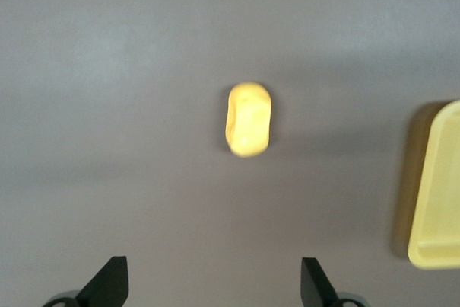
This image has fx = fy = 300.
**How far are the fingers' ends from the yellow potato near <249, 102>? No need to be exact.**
roughly 22 centimeters

